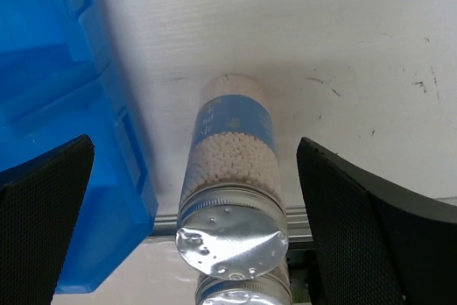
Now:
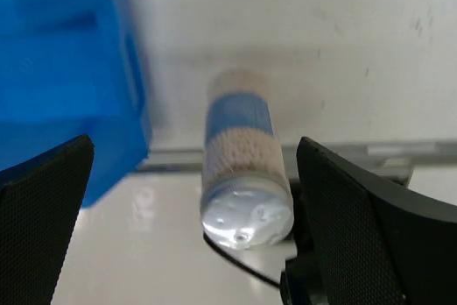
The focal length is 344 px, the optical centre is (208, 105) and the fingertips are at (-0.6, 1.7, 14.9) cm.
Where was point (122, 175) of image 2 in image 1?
[127, 252]
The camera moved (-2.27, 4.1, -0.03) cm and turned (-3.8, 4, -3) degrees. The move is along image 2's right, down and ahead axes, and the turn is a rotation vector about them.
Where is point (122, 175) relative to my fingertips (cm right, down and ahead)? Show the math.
In image 1: (127, 252)
Lens distortion: small
Without the rotation = (127, 252) rotated by (3.8, -4, 3) degrees = (97, 223)
Shift in y = 223 − 175 = 48 px
Pixels from centre = 223 − 105 = 118 px
Depth = (focal length × move down − pixels from centre × move ahead) ÷ shift = (344 × 4.1 − 118 × (-0.03)) ÷ 48 = (1410.4 − (-3.54)) ÷ 48 = 1413.94 ÷ 48 = 29.5 cm
Right of the camera = (x − centre x) × depth ÷ focal length = (122 − 208) × 29.5 ÷ 344 = -7.4 cm
Down from the camera = (y − centre y) × depth ÷ focal length = (175 − 105) × 29.5 ÷ 344 = 6.0 cm
Offset = (right, down, depth) − fingertips = (-7.4, 6.0, 29.5) − (-0.6, 1.7, 14.9) = (-6.8, 4.3, 14.6) cm
Would the fingertips close on that exact spot? no
